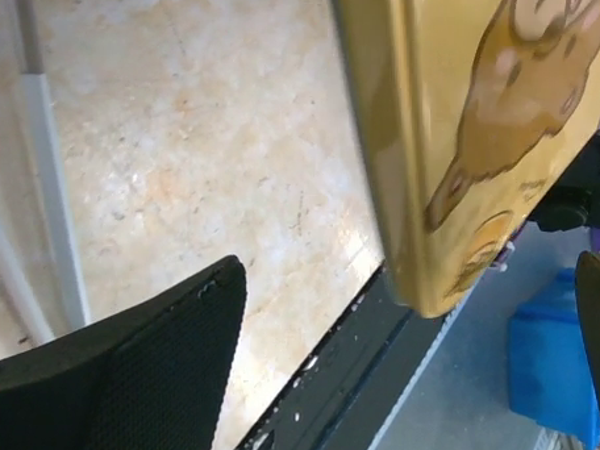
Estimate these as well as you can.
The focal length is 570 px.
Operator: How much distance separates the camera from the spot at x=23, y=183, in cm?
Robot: 28.9
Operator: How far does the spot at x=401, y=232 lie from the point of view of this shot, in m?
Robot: 0.135
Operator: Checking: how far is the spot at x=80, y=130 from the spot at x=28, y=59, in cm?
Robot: 3.9
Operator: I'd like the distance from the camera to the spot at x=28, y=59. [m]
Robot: 0.284
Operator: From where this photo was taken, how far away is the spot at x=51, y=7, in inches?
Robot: 11.3
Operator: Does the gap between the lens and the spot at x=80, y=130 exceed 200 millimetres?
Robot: Yes.
